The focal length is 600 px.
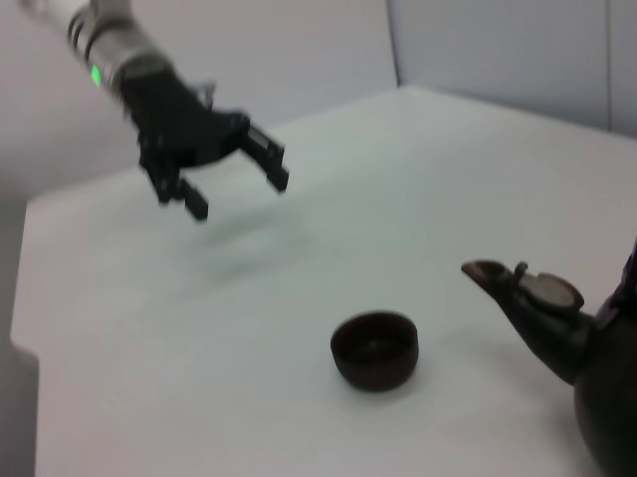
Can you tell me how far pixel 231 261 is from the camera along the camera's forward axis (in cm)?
52.2

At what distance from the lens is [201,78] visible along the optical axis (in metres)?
0.822

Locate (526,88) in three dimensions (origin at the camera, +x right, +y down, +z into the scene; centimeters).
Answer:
(24.3, -18.3, 73.5)

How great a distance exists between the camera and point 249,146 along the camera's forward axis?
19.22 inches

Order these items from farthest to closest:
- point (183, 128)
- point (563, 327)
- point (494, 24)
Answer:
point (494, 24)
point (183, 128)
point (563, 327)

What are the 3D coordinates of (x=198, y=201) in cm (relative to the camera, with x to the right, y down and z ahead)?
(-10.1, -3.1, 48.0)

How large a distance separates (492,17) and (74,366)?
0.605 m

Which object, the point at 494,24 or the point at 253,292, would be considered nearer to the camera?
the point at 253,292

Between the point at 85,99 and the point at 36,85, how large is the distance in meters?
0.058

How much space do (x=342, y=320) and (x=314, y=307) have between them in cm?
3.0

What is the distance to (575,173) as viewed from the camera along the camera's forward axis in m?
0.556

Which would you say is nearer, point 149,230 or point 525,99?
point 149,230

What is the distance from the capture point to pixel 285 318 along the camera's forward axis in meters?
0.431

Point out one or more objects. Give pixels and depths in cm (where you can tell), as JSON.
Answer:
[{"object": "spout", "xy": [496, 277]}, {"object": "cup", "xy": [374, 350], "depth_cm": 36.0}]

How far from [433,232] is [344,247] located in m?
0.075

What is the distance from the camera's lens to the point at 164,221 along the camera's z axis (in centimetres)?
63.1

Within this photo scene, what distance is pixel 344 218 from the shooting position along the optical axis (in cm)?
56.1

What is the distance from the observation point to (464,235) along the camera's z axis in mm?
492
